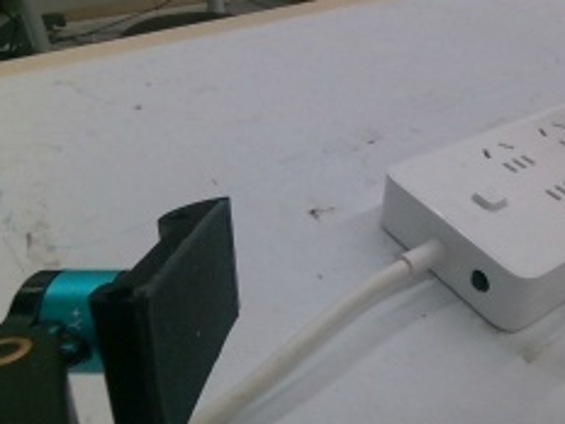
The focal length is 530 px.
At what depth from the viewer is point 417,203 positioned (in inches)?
8.46

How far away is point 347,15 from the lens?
497mm

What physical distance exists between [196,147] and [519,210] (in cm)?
18.2

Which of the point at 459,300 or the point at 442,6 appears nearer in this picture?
the point at 459,300

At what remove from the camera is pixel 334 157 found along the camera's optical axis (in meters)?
0.300

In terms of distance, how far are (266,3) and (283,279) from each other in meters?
2.948

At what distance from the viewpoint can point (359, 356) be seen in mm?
188

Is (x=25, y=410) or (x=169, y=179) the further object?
(x=169, y=179)

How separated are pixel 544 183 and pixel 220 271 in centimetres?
17.9

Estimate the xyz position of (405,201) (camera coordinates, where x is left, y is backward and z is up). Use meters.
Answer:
(-0.053, -0.222, 0.005)

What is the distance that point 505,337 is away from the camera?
190mm

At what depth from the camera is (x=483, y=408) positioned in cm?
16.7

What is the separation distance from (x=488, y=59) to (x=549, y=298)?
283mm

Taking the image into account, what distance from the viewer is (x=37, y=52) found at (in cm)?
173.8

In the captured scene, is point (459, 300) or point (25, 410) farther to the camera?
point (459, 300)

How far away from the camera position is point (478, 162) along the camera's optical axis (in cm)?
23.6

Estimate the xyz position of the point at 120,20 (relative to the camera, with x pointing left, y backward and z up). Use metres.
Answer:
(0.708, -2.507, 0.854)

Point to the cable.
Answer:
(303, 347)
